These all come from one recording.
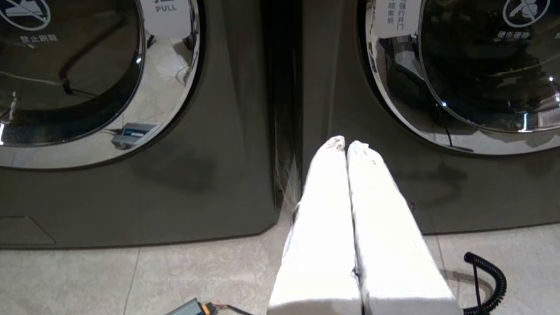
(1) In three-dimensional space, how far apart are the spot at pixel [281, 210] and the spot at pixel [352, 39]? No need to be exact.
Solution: 52 centimeters
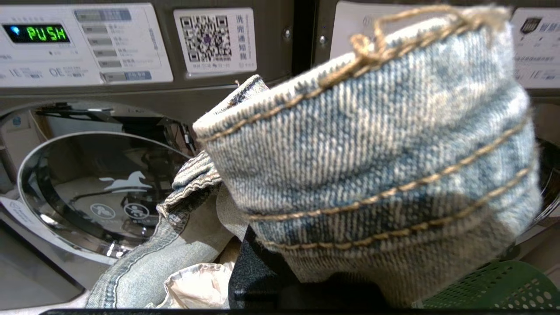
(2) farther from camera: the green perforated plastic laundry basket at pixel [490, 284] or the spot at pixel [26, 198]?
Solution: the green perforated plastic laundry basket at pixel [490, 284]
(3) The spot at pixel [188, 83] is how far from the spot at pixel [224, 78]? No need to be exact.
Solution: 5 centimeters
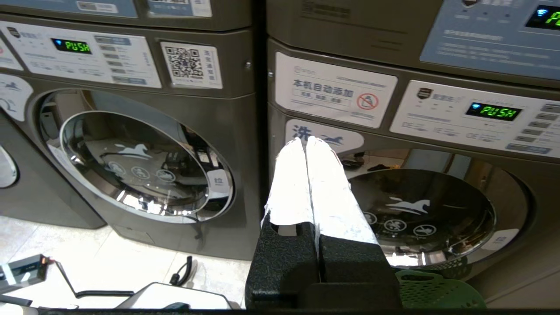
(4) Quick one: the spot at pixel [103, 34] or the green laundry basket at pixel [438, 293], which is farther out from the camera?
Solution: the green laundry basket at pixel [438, 293]
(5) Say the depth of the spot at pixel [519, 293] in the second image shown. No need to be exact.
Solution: 83 centimeters
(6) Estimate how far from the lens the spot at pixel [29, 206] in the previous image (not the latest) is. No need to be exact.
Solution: 59 centimeters
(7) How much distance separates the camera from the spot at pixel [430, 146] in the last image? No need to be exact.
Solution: 49 centimeters
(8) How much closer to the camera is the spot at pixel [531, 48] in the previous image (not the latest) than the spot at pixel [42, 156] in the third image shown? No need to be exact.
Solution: 56 centimeters
